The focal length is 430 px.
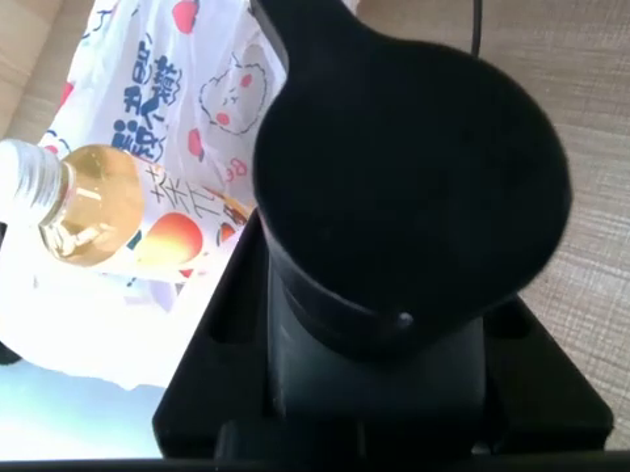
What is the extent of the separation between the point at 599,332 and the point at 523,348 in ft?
0.527

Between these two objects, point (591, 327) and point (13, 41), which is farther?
point (13, 41)

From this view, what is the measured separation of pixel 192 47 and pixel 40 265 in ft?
0.686

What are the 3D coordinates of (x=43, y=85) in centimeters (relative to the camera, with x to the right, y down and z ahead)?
(-39.2, -21.8, 60.8)

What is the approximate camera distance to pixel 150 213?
0.235 metres

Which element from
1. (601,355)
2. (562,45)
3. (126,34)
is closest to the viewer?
(601,355)

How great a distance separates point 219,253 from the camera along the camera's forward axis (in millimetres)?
280

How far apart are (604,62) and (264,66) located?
0.251 metres

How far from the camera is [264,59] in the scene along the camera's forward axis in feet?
1.218

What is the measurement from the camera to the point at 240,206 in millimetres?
322

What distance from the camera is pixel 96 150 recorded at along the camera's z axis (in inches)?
9.08

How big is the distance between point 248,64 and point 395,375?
355mm

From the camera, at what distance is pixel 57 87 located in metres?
0.583

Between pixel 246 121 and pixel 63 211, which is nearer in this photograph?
pixel 63 211

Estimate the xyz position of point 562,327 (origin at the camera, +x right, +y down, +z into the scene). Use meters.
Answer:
(0.126, 0.046, 0.217)

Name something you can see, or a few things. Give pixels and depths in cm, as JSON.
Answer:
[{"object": "bag", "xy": [176, 79], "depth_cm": 36.5}]

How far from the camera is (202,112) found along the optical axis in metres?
0.364

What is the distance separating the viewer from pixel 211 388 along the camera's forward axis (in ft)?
0.247
